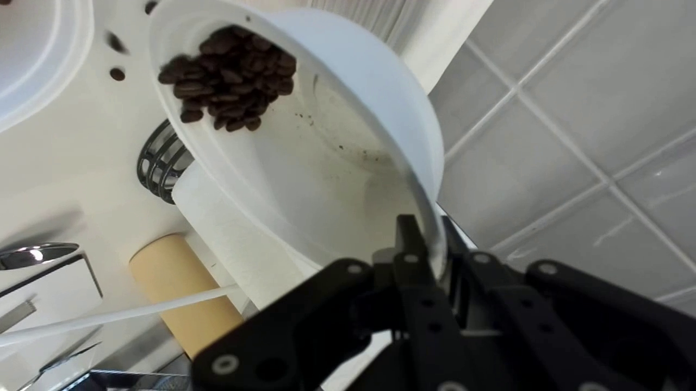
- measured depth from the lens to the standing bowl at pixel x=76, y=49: 9.0 inches
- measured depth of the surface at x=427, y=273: 4.7 inches
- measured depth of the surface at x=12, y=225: 14.9 inches
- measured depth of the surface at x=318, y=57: 4.8 inches
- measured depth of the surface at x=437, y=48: 10.0 inches
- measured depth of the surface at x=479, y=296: 4.3 inches
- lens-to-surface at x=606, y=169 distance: 13.0 inches
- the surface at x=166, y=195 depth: 18.4 inches
